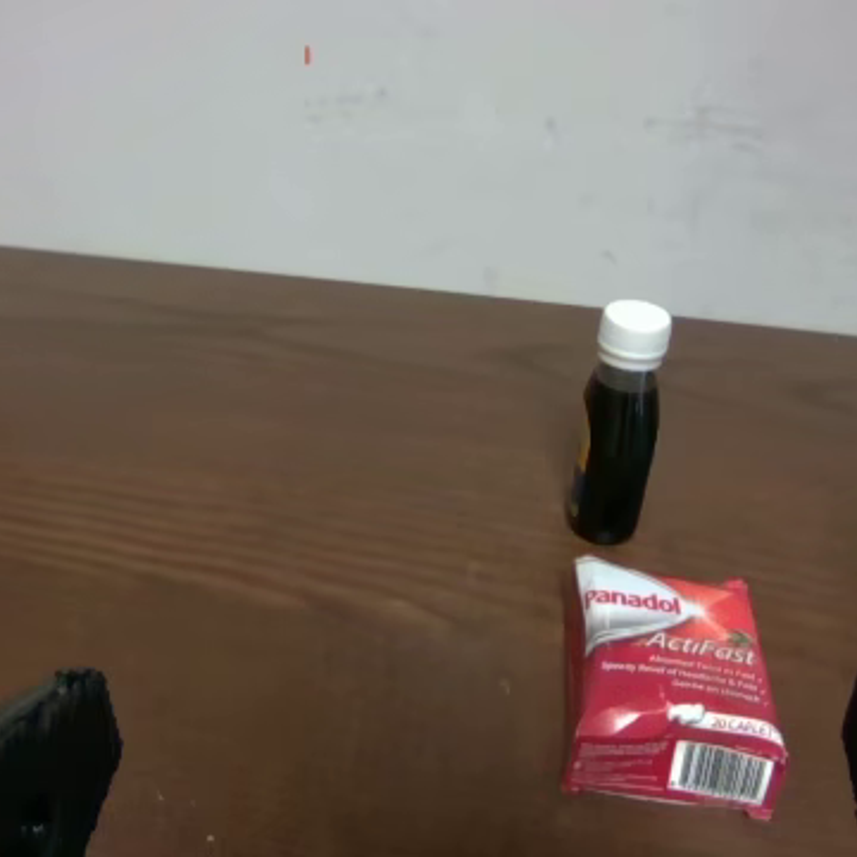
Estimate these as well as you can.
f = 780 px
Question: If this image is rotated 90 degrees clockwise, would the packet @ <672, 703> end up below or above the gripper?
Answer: below

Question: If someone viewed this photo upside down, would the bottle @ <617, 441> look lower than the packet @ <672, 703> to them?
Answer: yes

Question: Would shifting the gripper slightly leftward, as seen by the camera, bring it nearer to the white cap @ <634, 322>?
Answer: no

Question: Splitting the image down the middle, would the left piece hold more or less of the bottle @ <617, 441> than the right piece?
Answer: less

